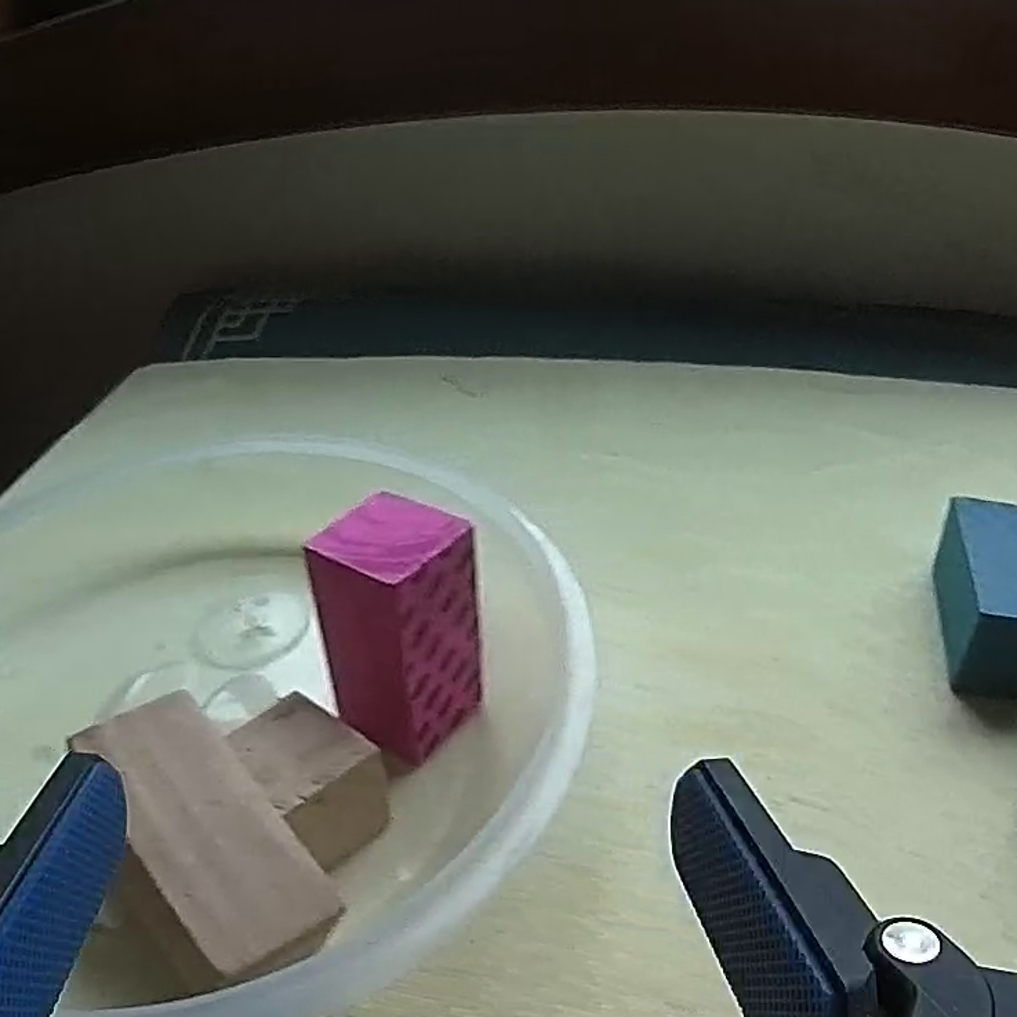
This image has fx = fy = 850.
**Suppose the plain wooden block at pixel 319,769 moved straight down the image without any sideways drift. Would it end up in the right half of the frame?**
no

**If I add a logo on one half, which half makes it overlap the plain wooden block at pixel 319,769, left or right?**
left

**In image coordinates where y increases downward, which object has the bigger y value: the pink dotted block at pixel 395,563 or the plain wooden block at pixel 319,769?**
the plain wooden block

